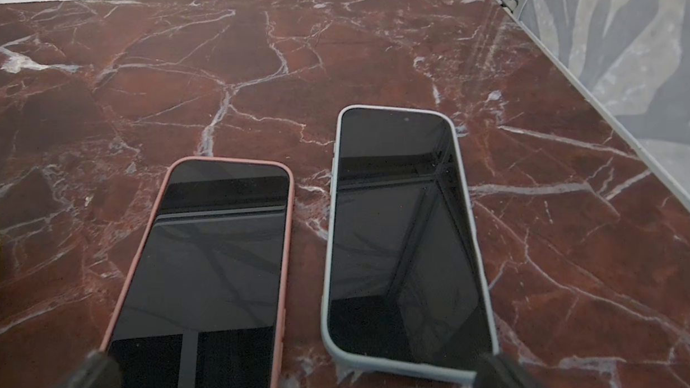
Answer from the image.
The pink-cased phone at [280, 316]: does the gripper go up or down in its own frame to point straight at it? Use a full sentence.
To aim directly at the pink-cased phone at [280, 316], the end effector must shift, in its own frame, down.

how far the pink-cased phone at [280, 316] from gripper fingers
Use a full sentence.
The gap between the jaw tips and the pink-cased phone at [280, 316] is about 3.2 in.

